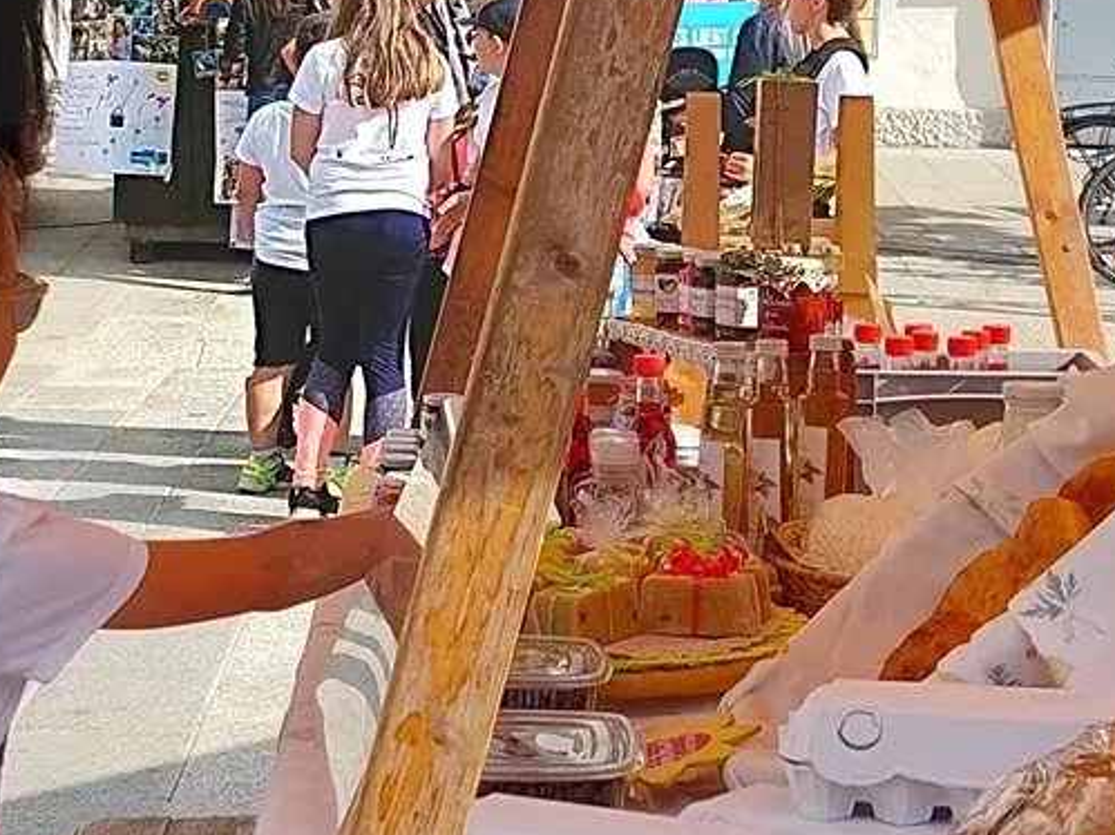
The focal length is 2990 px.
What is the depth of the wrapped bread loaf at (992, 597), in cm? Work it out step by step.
Opposite edges: (884, 681), (1076, 503)
True size ≈ 21.8 cm
Size in the image = √((1076 - 884)² + (681 - 503)²) = 262 px
Distance from the camera = focal length · true size / size in the image = 2990 · 21.8 / 262 = 248.8 cm
